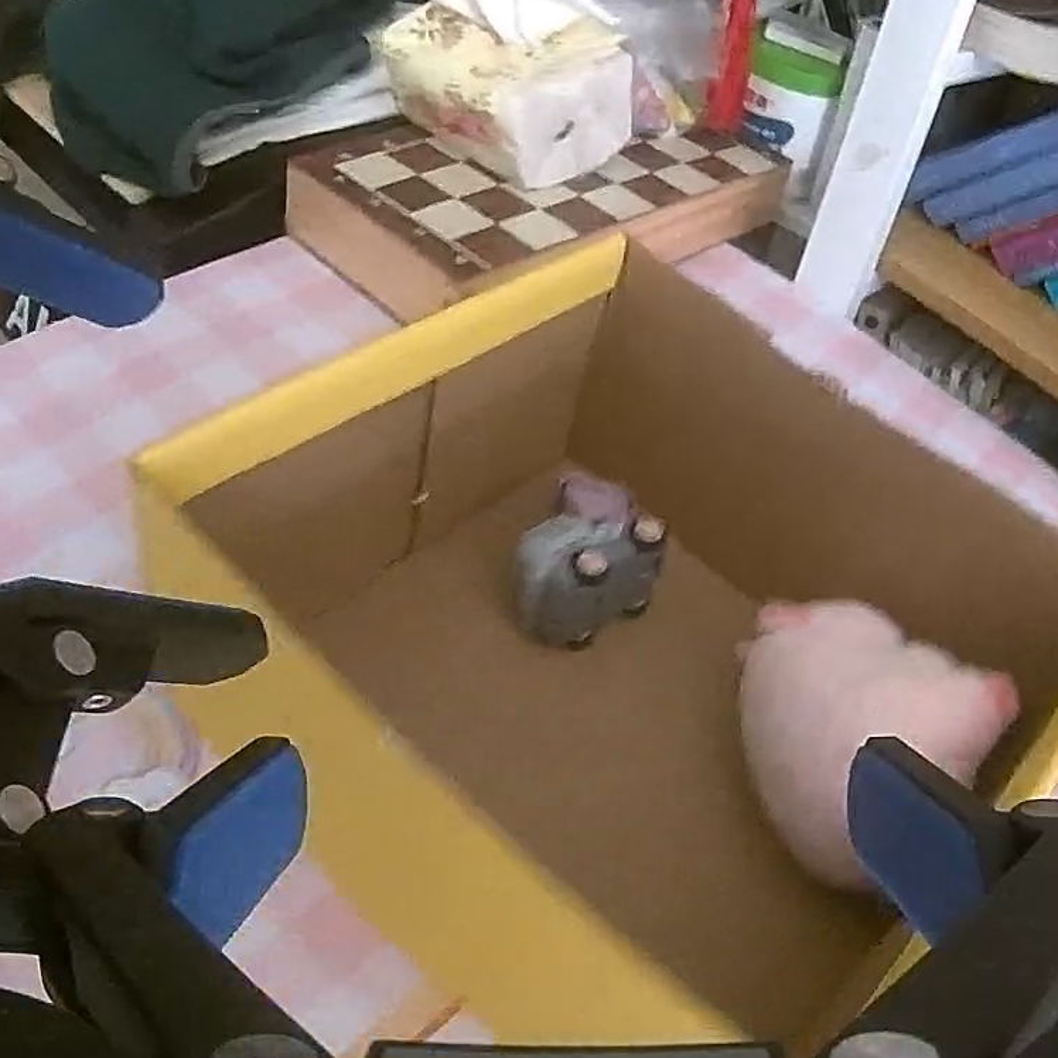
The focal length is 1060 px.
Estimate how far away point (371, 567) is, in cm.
40.2
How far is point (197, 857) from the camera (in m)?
0.098
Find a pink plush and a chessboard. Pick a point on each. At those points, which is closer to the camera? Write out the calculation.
Pink plush: pixel (830, 675), depth ≈ 34.2 cm
Chessboard: pixel (422, 228), depth ≈ 50.9 cm
Comparison: 34.2 < 50.9
Answer: pink plush
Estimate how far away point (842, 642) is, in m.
0.354
